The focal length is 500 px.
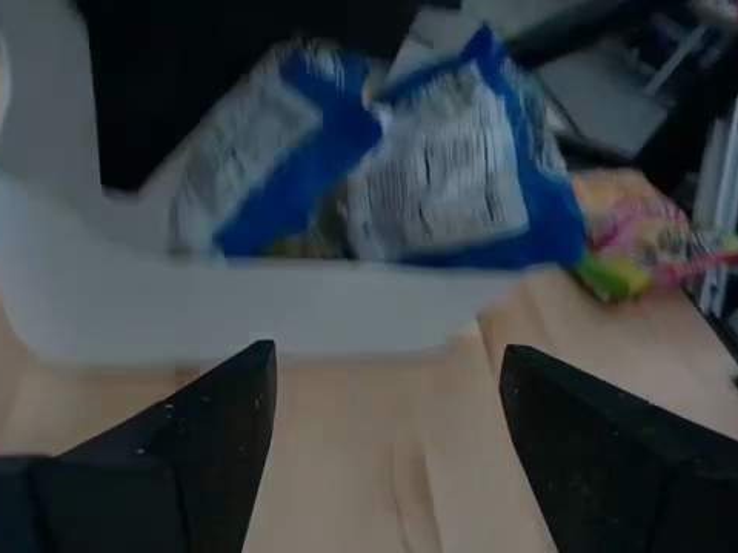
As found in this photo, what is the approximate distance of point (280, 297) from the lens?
5.99 inches

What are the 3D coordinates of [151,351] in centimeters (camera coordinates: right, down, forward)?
(-7.2, 2.5, 16.1)

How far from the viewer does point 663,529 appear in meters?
0.061

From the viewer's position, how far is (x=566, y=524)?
8.2 centimetres

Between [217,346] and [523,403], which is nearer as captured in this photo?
[523,403]

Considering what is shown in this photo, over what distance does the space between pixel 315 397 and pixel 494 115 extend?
0.114m

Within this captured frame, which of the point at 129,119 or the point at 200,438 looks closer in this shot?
the point at 200,438

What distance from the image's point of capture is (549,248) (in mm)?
144

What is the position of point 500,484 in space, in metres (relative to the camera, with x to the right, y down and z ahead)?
(0.049, 0.079, 0.188)

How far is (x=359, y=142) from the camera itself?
0.134m

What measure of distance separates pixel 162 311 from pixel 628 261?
255 mm

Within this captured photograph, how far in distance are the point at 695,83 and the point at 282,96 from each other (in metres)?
0.354

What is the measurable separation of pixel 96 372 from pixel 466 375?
14.7 cm

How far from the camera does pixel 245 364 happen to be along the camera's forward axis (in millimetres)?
90

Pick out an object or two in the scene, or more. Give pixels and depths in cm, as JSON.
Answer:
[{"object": "yellow-green packet", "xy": [655, 245], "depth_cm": 30.3}]

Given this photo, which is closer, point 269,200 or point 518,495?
point 269,200

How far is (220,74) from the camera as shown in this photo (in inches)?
5.08

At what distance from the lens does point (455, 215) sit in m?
0.147
